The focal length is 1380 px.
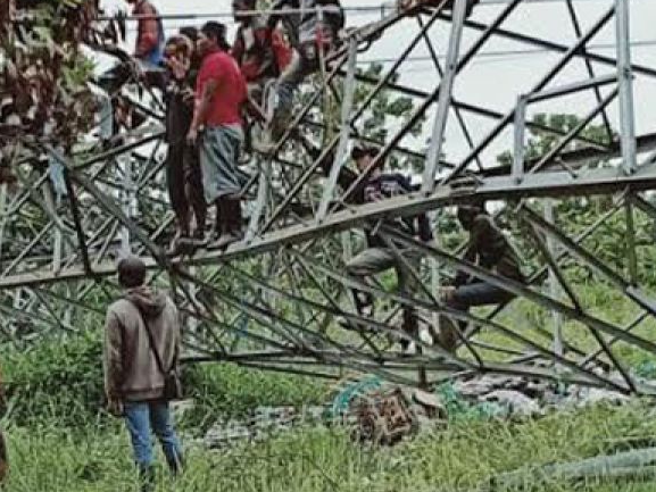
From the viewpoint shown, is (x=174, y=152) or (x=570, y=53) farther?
(x=174, y=152)

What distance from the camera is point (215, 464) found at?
363 inches

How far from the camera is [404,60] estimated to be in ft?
29.1

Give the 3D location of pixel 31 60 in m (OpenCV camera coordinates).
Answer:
(-0.91, -0.57, 4.24)

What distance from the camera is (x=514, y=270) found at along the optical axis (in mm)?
9641

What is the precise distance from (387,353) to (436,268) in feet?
2.48

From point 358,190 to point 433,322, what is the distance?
1.50m

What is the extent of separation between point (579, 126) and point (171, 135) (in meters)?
4.07

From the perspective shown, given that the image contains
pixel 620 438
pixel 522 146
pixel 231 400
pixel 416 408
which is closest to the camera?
pixel 522 146

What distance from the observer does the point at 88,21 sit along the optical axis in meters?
4.38

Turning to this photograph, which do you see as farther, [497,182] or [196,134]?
[196,134]

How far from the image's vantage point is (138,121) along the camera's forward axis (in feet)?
32.5

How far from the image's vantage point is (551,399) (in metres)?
13.1

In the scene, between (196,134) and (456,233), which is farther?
(456,233)

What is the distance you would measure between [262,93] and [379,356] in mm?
2185

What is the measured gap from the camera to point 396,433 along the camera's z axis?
1089 cm

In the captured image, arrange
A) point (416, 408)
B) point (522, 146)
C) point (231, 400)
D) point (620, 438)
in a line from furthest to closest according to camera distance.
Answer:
point (231, 400) > point (416, 408) > point (620, 438) > point (522, 146)

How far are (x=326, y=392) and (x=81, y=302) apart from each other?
110 inches

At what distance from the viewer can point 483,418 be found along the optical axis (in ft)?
36.7

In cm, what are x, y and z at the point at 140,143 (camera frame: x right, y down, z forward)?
(-163, -89, 1198)

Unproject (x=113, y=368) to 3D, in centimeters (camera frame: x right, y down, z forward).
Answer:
(-135, 77, 864)

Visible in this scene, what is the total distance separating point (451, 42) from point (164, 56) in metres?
3.66

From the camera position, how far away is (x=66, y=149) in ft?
18.0
